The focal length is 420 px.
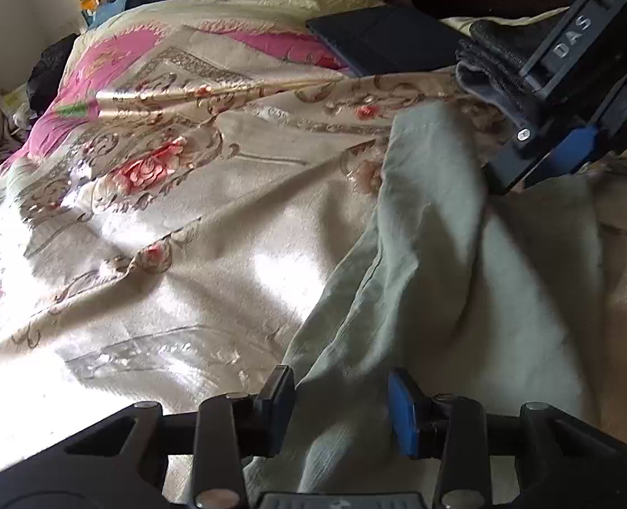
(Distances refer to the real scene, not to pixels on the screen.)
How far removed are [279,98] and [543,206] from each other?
28.7 centimetres

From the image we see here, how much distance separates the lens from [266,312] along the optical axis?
0.767 feet

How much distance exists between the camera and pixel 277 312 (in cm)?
23.1

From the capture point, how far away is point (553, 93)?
0.14m

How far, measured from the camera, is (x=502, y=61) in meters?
0.29

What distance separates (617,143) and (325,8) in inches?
19.29

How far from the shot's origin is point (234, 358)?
0.21 meters

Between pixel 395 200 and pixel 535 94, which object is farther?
pixel 395 200

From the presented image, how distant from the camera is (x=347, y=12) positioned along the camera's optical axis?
526mm

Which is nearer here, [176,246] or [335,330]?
[335,330]

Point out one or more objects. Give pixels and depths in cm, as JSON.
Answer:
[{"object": "floral bedspread", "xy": [123, 249], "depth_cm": 34.5}]

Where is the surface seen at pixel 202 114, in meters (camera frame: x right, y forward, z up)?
(-0.128, 0.450, 0.161)

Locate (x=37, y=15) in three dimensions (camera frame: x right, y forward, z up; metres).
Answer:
(-1.347, 1.430, 1.173)

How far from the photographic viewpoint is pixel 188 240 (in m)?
0.30

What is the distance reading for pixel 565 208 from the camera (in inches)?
7.33

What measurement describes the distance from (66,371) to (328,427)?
203 mm

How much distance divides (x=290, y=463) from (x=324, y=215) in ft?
0.52

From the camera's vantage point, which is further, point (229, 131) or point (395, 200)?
point (229, 131)
